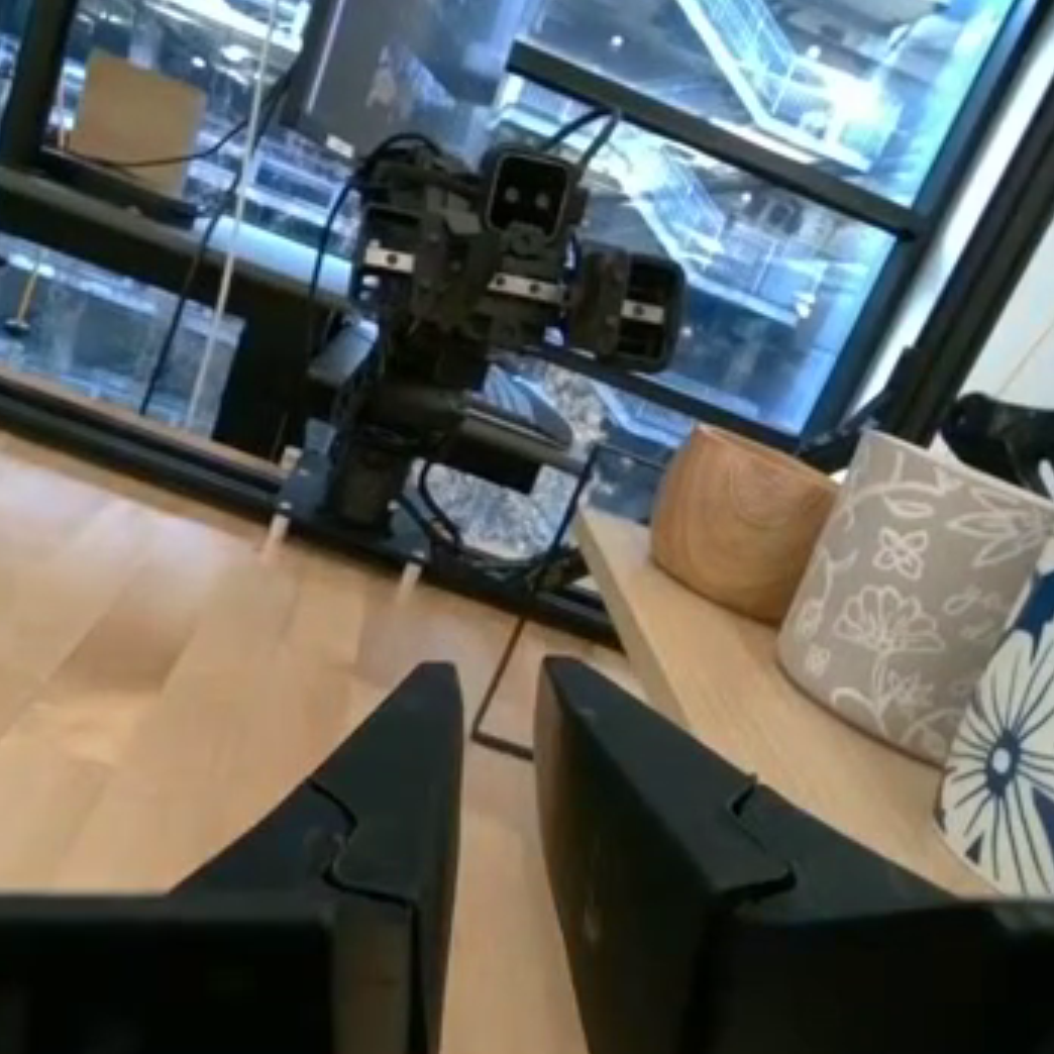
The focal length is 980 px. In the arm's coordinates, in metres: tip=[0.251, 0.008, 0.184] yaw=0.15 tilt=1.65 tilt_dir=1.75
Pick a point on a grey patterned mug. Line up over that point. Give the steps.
Grey patterned mug: pixel (934, 534)
Where the gripper would land: below the image
Error right in the image ≈ 0.159 m
Error up in the image ≈ 0.203 m
Image right, in the arm's axes = (cos(yaw), sin(yaw)) = (cos(0.15), sin(0.15)) = (0.989, 0.149)
Image up, in the arm's axes = (-sin(yaw), cos(yaw)) = (-0.149, 0.989)
Move = error right · image right + error up · image up = 0.159 · (0.989, 0.149) + 0.203 · (-0.149, 0.989) = (0.127, 0.224) m
Target = tip + move = (0.251, 0.008) + (0.127, 0.224) = (0.378, 0.232) m
Length of the move = √(0.127² + 0.224²) = 0.257 m
Lined up to begin with (within 0.02 m)? 0.257 ≥ 0.02, so no
